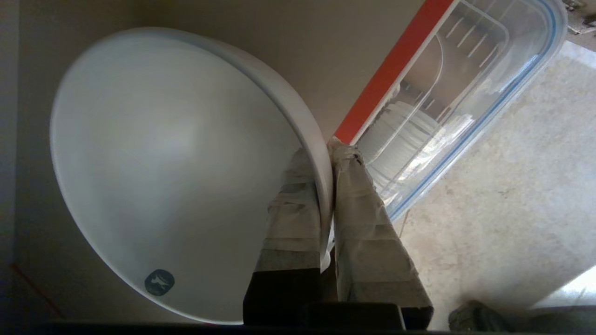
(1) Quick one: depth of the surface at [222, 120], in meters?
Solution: 0.149 m
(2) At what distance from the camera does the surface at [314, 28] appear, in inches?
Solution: 5.6 in
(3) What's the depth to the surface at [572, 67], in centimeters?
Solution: 43.1 cm
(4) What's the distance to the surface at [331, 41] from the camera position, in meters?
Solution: 0.142 m
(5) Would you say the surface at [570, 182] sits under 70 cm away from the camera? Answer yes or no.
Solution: Yes
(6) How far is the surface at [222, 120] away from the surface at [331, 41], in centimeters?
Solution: 6.5 cm
